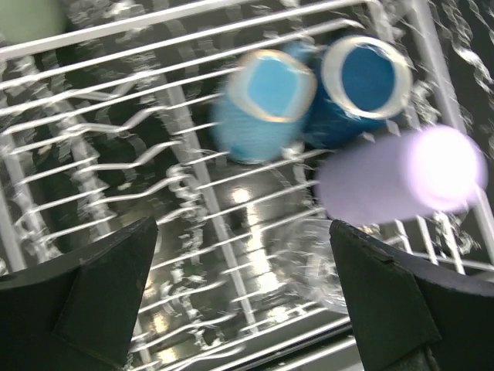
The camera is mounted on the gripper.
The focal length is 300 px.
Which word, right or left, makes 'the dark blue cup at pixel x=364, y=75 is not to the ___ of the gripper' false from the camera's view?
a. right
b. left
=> a
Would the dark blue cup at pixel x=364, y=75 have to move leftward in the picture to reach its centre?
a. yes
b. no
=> a
